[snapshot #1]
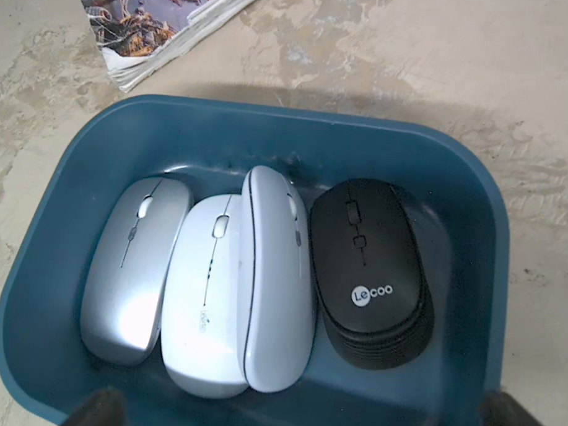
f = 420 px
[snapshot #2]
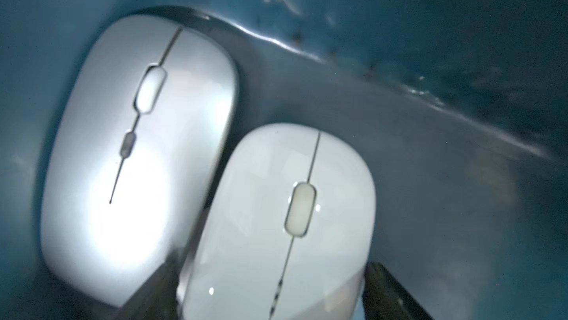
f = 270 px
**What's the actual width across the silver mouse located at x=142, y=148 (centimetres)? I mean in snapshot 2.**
Somewhere near 5.7 cm.

